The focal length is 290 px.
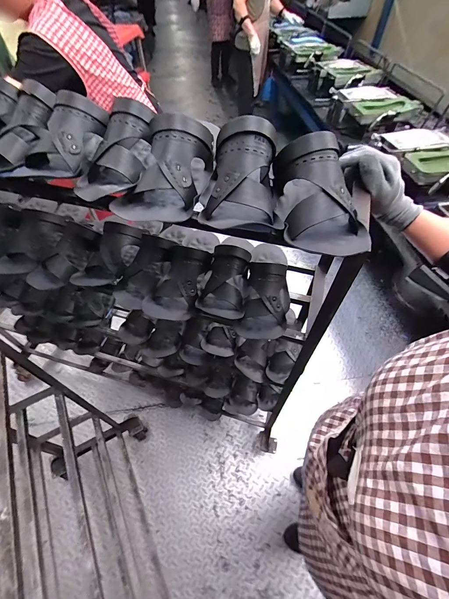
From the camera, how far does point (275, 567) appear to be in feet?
3.587

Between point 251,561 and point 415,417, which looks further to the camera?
point 251,561

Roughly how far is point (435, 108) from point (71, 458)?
110.07 inches

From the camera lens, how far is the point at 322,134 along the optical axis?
1.196 ft

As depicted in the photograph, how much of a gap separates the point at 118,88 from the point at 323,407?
67.28 inches

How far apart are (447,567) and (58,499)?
148.2 centimetres

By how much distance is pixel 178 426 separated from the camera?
4.539 feet

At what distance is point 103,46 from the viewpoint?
1027 mm

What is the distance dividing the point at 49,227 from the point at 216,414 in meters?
0.954

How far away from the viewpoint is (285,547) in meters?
1.128

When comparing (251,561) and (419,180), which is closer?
(251,561)

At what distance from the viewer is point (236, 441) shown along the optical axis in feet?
4.448

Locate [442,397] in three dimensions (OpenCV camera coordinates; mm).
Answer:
(189, 85, 247)

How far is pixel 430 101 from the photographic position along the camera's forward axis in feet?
6.216

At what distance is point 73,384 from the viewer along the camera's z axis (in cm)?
153.8

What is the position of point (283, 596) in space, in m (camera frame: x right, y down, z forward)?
(0.214, 1.085, 1.043)

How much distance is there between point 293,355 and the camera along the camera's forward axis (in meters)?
0.799

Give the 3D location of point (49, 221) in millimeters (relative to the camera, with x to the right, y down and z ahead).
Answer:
(-453, -203, 740)

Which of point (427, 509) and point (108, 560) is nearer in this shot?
point (427, 509)

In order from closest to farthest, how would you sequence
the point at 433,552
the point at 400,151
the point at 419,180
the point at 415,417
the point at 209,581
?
1. the point at 433,552
2. the point at 415,417
3. the point at 209,581
4. the point at 419,180
5. the point at 400,151

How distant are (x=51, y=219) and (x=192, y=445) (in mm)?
1120

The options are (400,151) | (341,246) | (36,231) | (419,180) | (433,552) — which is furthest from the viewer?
(400,151)

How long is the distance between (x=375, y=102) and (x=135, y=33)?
170.9cm
